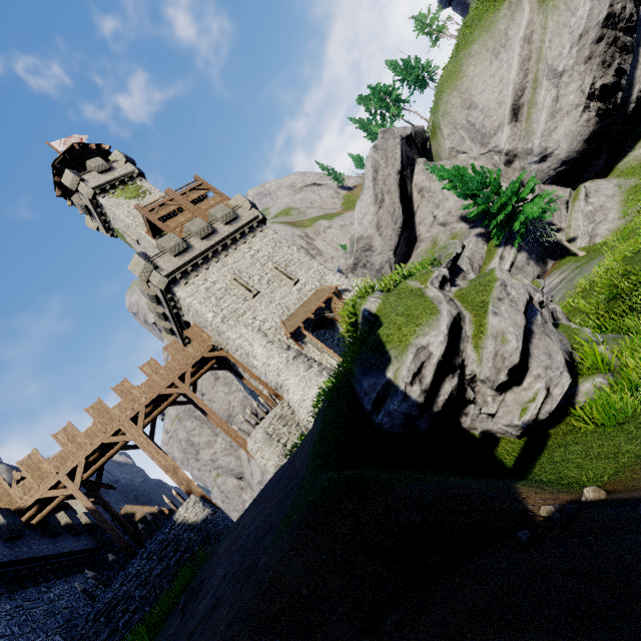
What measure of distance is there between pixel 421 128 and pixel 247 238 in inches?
997

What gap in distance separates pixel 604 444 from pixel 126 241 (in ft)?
130

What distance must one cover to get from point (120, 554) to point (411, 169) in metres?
43.0

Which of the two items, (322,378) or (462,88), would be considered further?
(462,88)

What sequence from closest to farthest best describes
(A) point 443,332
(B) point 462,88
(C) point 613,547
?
(C) point 613,547 → (A) point 443,332 → (B) point 462,88

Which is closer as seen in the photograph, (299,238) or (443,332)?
(443,332)

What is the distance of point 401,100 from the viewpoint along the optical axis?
4712 centimetres

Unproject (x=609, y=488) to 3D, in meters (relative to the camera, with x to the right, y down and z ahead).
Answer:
(4.39, 2.55, 4.87)

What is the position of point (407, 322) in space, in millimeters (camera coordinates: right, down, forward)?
(2089, 36, 7727)

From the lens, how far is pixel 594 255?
22.6 m

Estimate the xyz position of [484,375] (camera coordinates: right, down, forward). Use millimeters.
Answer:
(3581, 1194, 7008)

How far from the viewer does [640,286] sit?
12.9m

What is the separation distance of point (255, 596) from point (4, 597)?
17.6m

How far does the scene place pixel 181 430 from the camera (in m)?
71.6

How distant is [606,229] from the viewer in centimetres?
2622

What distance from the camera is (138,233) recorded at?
30.1 metres

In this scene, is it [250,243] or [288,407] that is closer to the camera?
[288,407]

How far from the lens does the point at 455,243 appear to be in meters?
13.0

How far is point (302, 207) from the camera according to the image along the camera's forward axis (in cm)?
6575

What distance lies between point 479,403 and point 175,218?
2760 centimetres

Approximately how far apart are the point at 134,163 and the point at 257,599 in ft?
133

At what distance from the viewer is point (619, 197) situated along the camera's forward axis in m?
26.8

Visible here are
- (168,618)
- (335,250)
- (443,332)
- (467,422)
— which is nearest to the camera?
(443,332)
